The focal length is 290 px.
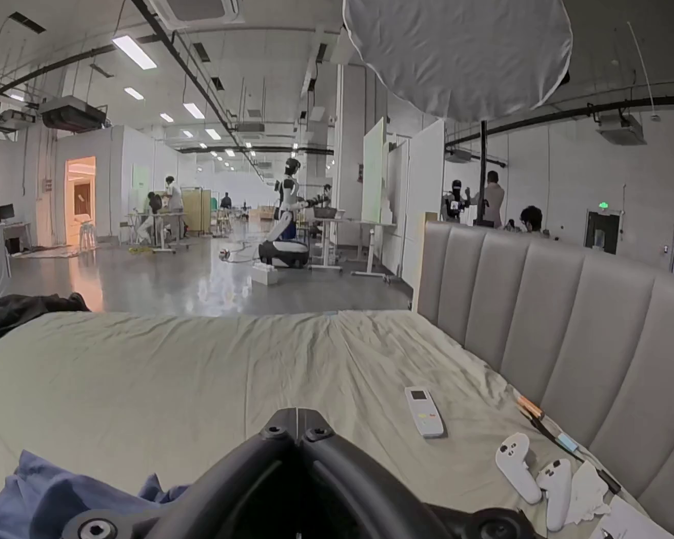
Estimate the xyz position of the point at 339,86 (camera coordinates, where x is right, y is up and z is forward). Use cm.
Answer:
(16.9, 396.6, 556.2)

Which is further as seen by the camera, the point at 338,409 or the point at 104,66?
the point at 104,66

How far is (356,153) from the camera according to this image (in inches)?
227.38

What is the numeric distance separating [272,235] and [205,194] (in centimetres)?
376.4

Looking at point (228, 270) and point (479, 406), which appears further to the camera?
point (228, 270)

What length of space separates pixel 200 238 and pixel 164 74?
14.100 feet

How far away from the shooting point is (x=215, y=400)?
1.638 ft

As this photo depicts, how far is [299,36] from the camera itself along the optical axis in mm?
5093

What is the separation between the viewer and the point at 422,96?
102.4 centimetres

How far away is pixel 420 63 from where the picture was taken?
35.98 inches

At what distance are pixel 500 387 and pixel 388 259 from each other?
3583mm

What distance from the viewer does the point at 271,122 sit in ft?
23.502

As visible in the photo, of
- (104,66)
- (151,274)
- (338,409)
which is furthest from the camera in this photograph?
(104,66)

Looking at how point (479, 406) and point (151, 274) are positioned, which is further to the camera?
point (151, 274)

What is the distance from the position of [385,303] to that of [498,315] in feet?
7.217

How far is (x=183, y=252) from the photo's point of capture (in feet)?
16.356

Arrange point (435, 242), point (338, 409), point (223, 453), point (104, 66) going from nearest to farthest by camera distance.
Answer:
point (223, 453) → point (338, 409) → point (435, 242) → point (104, 66)

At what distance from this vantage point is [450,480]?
35.1 centimetres

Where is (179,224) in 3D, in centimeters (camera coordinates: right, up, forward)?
(-356.2, 107.0, 593.8)

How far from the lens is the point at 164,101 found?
601.3 centimetres

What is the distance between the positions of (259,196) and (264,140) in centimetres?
165.9

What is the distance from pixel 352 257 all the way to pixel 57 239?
7.245 metres

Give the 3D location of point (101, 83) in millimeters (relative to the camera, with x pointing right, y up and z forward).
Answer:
(-5477, 4721, 4518)
